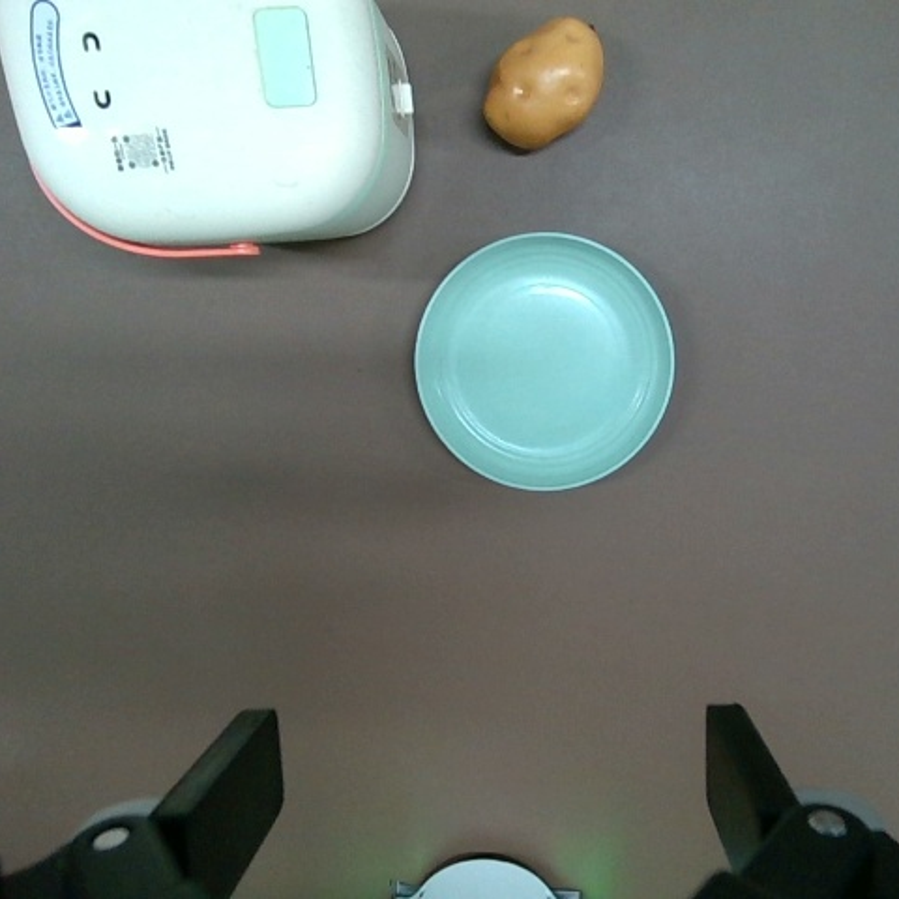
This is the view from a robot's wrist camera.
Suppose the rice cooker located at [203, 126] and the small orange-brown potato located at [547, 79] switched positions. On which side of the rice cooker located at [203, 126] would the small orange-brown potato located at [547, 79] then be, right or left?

left

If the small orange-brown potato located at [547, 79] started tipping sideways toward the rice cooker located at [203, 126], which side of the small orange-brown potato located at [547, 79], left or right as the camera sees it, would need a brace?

left

